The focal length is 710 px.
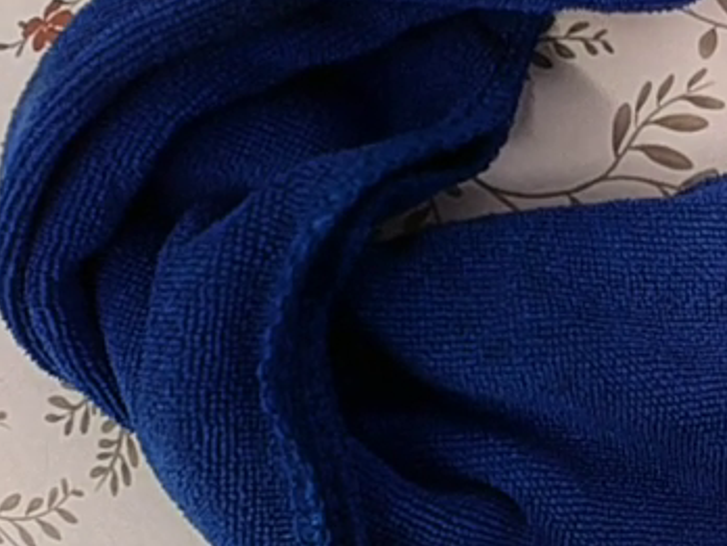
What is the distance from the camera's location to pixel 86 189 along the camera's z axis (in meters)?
0.100

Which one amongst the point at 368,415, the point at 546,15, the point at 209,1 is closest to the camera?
the point at 209,1

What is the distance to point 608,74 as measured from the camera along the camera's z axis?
129 millimetres

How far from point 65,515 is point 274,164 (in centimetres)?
8.1

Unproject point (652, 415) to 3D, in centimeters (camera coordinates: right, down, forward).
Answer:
(4.3, 2.1, 9.9)

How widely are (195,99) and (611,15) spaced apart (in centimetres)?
8.5

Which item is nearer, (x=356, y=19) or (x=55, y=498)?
(x=356, y=19)

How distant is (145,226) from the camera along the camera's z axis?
0.110m

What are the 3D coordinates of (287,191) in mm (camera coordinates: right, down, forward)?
(-10, -11, 95)

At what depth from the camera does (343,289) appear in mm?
106

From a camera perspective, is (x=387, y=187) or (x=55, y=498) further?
(x=55, y=498)

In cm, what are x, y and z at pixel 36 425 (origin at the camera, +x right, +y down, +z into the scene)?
(-6.7, 3.0, 13.2)

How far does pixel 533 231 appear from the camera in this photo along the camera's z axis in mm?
108

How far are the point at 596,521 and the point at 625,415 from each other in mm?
17

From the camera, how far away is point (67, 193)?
0.099 meters

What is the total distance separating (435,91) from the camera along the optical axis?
0.118 meters

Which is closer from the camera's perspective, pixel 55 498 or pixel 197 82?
pixel 197 82

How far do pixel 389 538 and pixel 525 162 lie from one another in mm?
71

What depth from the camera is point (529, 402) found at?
10.6 cm

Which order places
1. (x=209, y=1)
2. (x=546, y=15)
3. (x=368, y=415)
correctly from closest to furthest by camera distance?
(x=209, y=1)
(x=368, y=415)
(x=546, y=15)

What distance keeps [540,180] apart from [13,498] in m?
0.123

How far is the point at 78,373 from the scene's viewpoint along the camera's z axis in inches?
4.27
